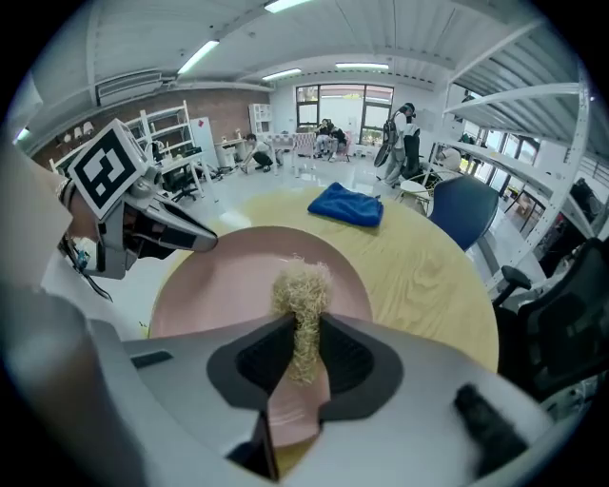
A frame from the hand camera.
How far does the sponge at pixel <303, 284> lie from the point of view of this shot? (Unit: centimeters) Approximately 11.1 cm
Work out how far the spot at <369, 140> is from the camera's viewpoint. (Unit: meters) Approximately 3.798 m
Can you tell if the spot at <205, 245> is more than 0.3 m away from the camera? Nope
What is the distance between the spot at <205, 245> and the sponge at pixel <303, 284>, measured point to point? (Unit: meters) Approximately 0.148 m
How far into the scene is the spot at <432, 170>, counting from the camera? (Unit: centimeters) Approximately 156.3 cm
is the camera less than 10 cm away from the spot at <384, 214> Nope
